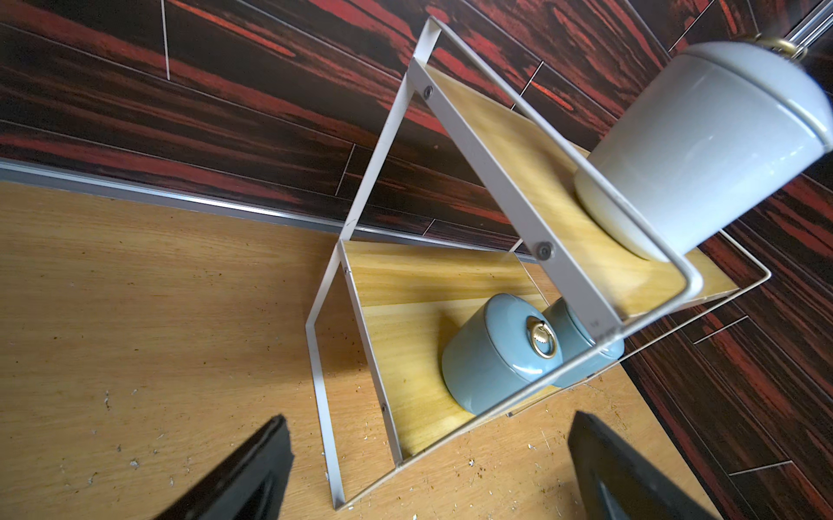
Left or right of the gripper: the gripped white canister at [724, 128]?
From what I can see, right.
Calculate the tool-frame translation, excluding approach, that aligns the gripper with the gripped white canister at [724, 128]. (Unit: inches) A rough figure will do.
Move the gripper 5 inches right and 3 inches up.
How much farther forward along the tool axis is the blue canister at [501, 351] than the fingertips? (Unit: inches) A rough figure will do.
4 inches along the approach axis.
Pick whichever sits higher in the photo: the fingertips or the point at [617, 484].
In the photo, the fingertips appear higher than the point at [617, 484].
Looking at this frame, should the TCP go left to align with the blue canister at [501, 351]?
no
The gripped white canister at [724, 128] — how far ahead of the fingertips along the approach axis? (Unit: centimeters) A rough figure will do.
Something like 7 centimeters.
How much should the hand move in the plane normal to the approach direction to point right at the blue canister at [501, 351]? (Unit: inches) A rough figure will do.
The alignment correction needed for the blue canister at [501, 351] in the end effector's frame is 2 inches right and 2 inches down.
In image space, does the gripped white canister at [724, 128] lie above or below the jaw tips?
In the photo, the gripped white canister at [724, 128] is above the jaw tips.
